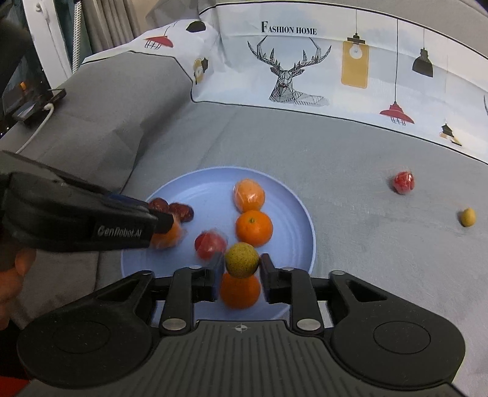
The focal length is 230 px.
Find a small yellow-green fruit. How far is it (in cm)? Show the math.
Location: (242, 259)
Opposite edges: (239, 242), (244, 278)
Apparent span = sqrt((244 - 239)**2 + (278 - 242)**2) = 36 px
Actual span ~ 2.2 cm
Depth = focal length * actual span / apparent span = 230 * 2.2 / 36 = 14.1 cm
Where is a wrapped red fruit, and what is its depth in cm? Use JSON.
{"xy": [403, 181], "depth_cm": 23.9}
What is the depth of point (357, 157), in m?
0.301
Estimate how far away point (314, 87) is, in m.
0.424
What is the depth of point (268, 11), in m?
0.371
